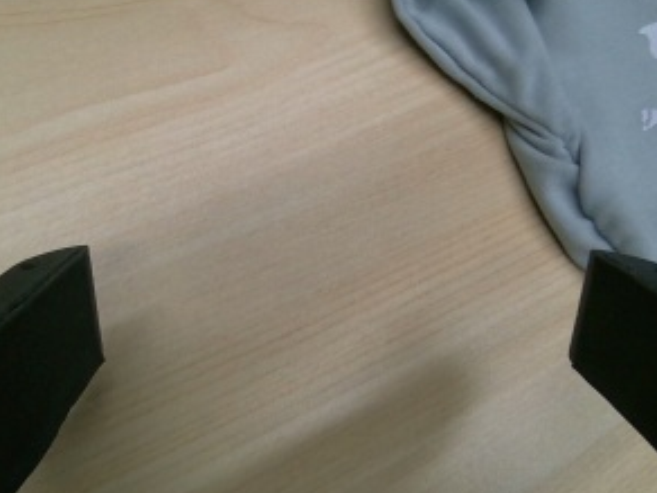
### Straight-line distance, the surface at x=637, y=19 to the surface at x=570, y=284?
About 10.3cm, straight-line.

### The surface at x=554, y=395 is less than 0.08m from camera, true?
No.

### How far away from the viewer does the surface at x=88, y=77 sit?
About 12.0cm from the camera.

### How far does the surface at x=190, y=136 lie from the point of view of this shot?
Somewhere near 12.1cm.

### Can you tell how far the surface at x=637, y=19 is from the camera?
I'd estimate 17.0cm.

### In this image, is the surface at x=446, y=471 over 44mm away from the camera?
Yes.

